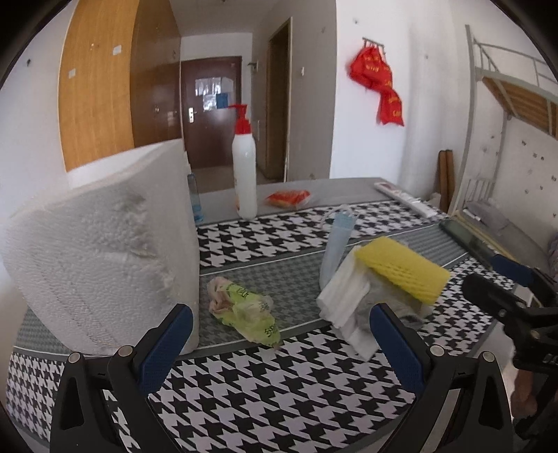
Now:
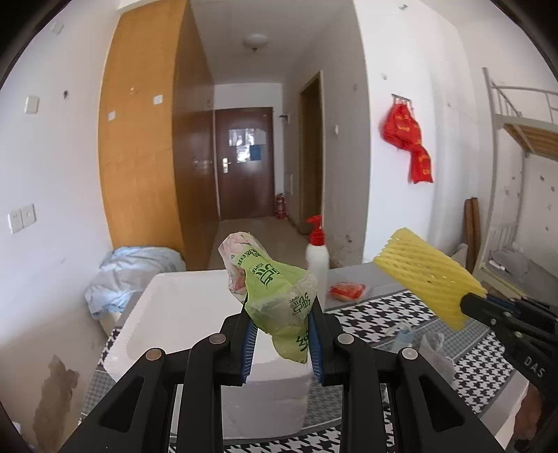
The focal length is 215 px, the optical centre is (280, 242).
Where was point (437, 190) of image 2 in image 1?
[409, 136]
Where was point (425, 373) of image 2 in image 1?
on the gripper
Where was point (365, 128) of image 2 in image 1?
[331, 67]
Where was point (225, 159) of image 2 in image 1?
[191, 109]
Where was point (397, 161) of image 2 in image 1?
[365, 101]
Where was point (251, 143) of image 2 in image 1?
[218, 92]
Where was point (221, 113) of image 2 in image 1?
[188, 64]
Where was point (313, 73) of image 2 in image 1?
[283, 20]
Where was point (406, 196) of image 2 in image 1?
[374, 136]
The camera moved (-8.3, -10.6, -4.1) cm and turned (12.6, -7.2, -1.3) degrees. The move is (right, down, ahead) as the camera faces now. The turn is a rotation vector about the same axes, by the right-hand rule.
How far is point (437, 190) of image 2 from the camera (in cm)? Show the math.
Same point in image 1: (409, 136)
Lens distortion: too large to triangulate
Depth by eye ≈ 145.8 cm
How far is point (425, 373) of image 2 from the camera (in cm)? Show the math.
Same point in image 1: it moves with the camera, so can't triangulate
Depth by eye ≈ 5.1 cm
